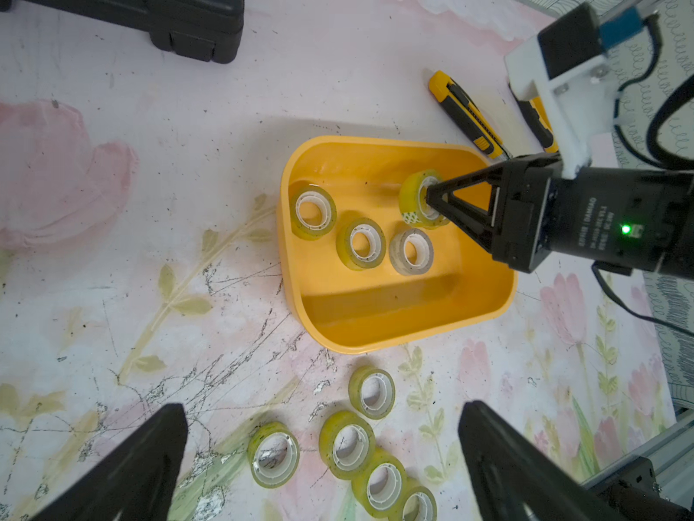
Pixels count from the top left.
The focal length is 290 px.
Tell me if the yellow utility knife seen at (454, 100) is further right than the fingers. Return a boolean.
True
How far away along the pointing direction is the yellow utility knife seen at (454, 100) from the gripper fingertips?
Approx. 35.5 cm
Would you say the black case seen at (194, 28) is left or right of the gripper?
Left
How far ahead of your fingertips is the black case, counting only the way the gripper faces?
Approx. 22.2 cm
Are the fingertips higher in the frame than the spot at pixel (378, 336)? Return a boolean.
False
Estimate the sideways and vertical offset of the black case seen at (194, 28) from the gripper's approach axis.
10.3 cm left, then 13.3 cm up
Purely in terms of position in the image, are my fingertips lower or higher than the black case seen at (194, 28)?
Lower
